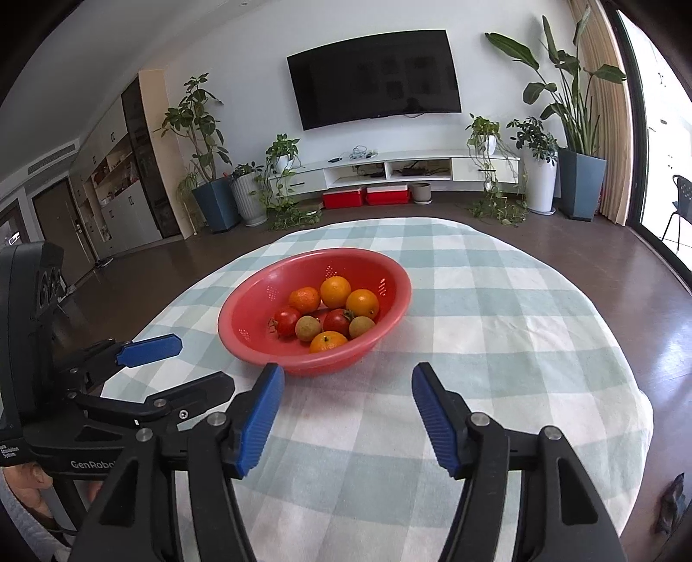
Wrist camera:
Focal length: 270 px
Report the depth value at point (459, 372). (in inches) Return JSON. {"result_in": 8.5}
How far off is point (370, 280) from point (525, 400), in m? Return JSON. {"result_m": 0.212}
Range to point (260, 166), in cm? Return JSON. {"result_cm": 222.4}
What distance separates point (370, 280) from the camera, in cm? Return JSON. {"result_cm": 31.0}
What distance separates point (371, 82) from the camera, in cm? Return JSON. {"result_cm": 157.2}
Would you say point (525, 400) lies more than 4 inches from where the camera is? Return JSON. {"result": true}
